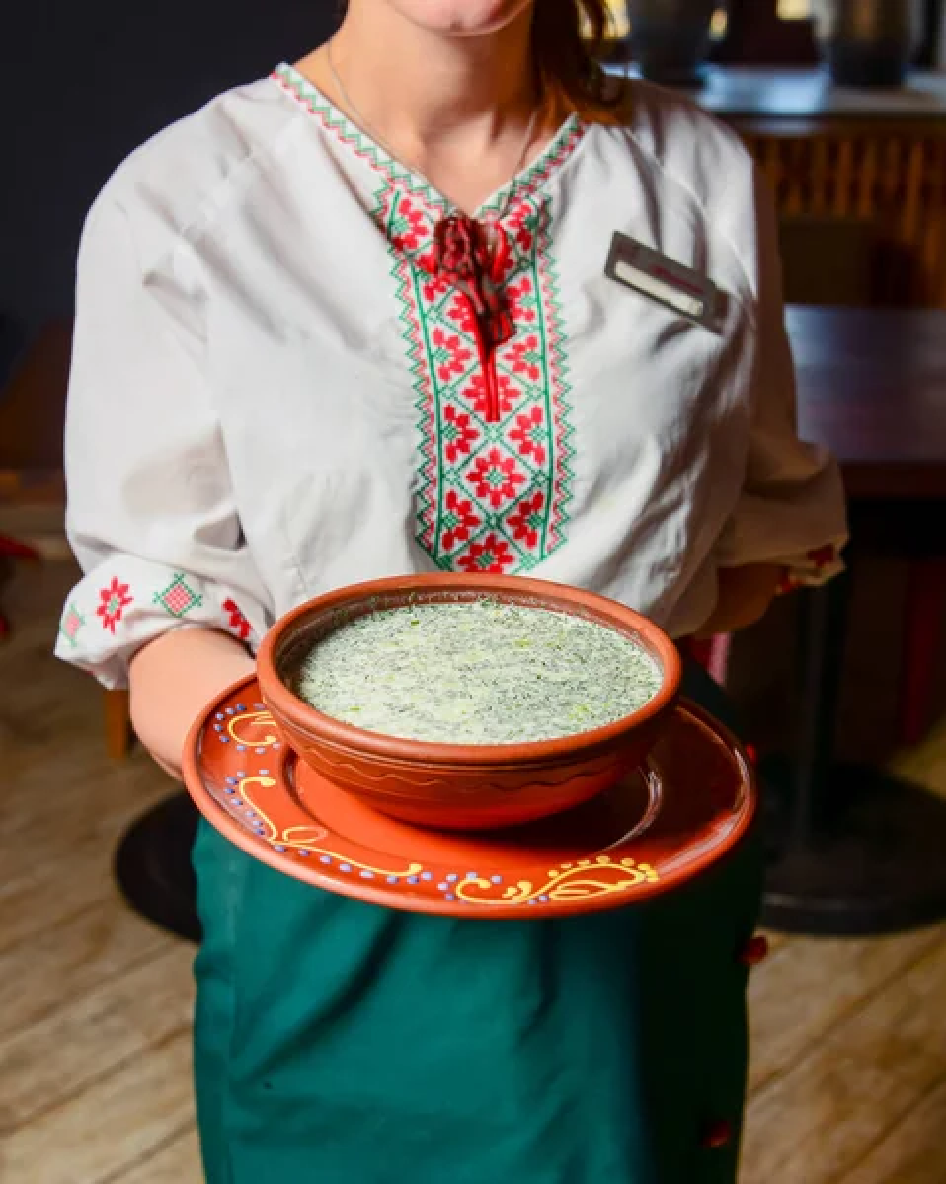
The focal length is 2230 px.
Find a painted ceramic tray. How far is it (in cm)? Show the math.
Position in the image: (474, 865)
Edges: (198, 806), (739, 837)
Size in the image = sqrt((739 - 198)**2 + (837 - 806)**2) = 542 px
True size ~ 26.0 cm
Distance = focal length * true size / size in the image = 2230 * 26.0 / 542 = 107.0 cm
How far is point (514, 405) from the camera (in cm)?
131.3
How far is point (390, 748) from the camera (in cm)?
100.2
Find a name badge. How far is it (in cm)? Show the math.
Position in the image: (664, 281)
Edges: (611, 249), (721, 314)
Size in the image = sqrt((721 - 611)**2 + (314 - 249)**2) = 128 px
True size ~ 7.8 cm
Distance = focal length * true size / size in the image = 2230 * 7.8 / 128 = 135.9 cm
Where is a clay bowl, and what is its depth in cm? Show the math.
Position in the image: (459, 764)
Edges: (261, 693), (656, 733)
Size in the image = sqrt((656 - 261)**2 + (733 - 693)**2) = 397 px
True size ~ 18.2 cm
Distance = focal length * true size / size in the image = 2230 * 18.2 / 397 = 102.2 cm
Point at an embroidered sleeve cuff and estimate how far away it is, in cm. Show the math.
Position in the image: (147, 614)
Edges: (60, 626), (255, 600)
Size in the image = sqrt((255 - 60)**2 + (626 - 600)**2) = 197 px
True size ~ 11.6 cm
Distance = focal length * true size / size in the image = 2230 * 11.6 / 197 = 131.3 cm
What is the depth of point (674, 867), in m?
1.038
